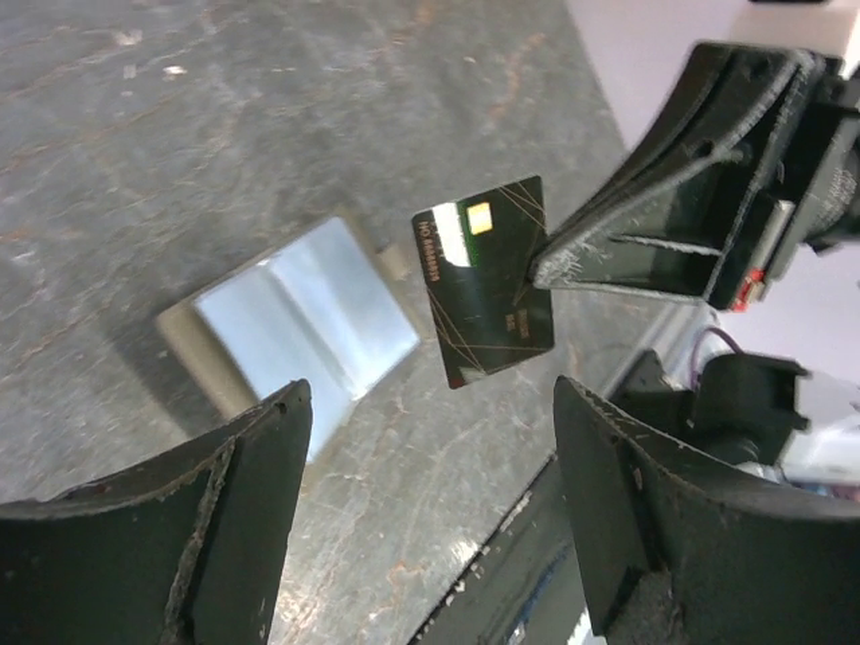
Is the blackish credit card left or right of the robot hand?
a: right
b: left
a
Going 1 inch along the direction the fingers point: short of the blackish credit card still?
a: Yes
b: No
a
